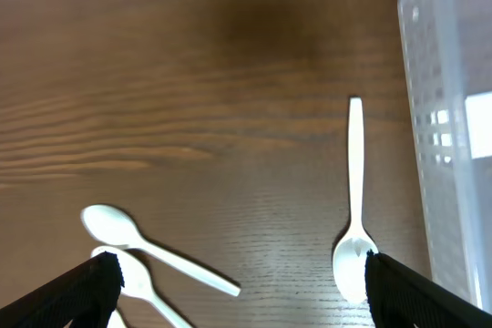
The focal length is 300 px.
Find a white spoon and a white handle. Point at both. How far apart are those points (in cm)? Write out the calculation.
White spoon: at (138, 290), depth ≈ 28.2 cm
White handle: at (169, 258), depth ≈ 27.4 cm
Difference across the image ≈ 4.6 cm
Depth difference = 28.2 - 27.4 = 0.8 cm
Total distance = sqrt(difference across the image^2 + depth difference^2) = sqrt(4.6^2 + 0.8^2) = 4.7 cm
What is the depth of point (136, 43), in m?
0.27
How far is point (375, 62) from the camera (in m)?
0.23
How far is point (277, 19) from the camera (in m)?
0.24
